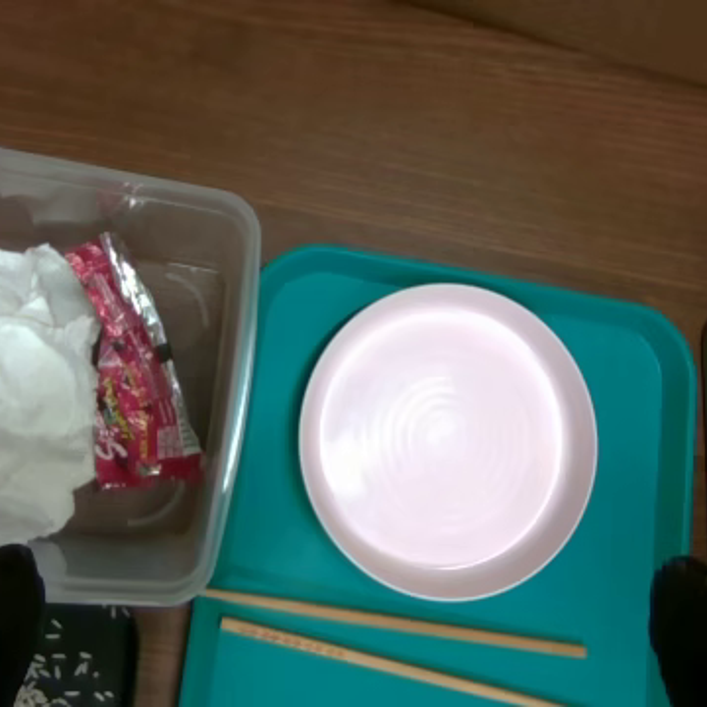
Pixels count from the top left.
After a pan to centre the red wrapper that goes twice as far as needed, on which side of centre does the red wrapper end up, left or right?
right
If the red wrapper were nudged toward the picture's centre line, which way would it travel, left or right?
right
